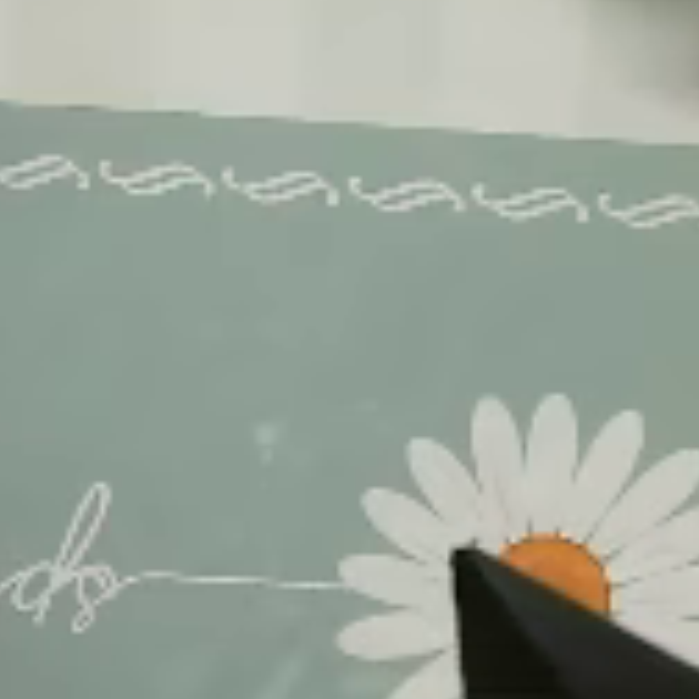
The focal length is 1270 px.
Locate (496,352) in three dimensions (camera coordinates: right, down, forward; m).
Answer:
(0.043, 0.001, 0.385)

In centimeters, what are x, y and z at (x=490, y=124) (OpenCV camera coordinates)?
(4.1, -6.6, 37.7)

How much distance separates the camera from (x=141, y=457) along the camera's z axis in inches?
14.82

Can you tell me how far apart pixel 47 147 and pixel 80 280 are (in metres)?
0.040

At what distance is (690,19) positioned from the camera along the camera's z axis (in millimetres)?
380

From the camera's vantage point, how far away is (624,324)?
38.8cm

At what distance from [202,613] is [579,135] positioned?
0.593 feet

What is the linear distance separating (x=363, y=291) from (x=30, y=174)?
104mm

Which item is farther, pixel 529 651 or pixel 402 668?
pixel 402 668

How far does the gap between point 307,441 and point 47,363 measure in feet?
0.266

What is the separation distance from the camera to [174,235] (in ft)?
1.215

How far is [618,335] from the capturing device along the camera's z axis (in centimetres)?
38.8

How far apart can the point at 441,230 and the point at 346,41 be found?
0.202 ft

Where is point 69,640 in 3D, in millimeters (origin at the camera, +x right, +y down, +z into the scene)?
(-85, 89, 380)

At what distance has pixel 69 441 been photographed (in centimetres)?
37.4

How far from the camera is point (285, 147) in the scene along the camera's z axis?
1.218 feet

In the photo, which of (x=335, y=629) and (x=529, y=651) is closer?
(x=529, y=651)

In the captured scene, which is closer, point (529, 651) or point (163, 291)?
point (529, 651)

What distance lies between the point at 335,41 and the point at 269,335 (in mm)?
88

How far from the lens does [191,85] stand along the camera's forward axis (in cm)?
36.6

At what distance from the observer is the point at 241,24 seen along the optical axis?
0.365m
